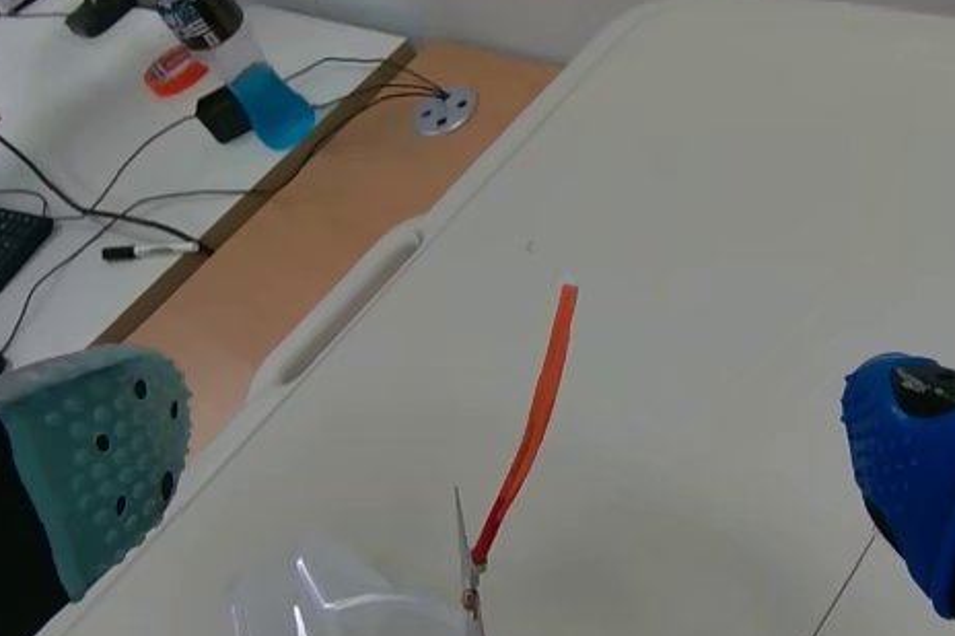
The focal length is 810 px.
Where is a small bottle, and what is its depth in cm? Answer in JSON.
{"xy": [200, 11], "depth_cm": 77.0}
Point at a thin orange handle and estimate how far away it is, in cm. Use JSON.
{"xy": [552, 367], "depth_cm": 34.6}
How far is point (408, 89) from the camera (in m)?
0.91
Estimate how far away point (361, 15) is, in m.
1.00
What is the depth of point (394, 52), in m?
0.94
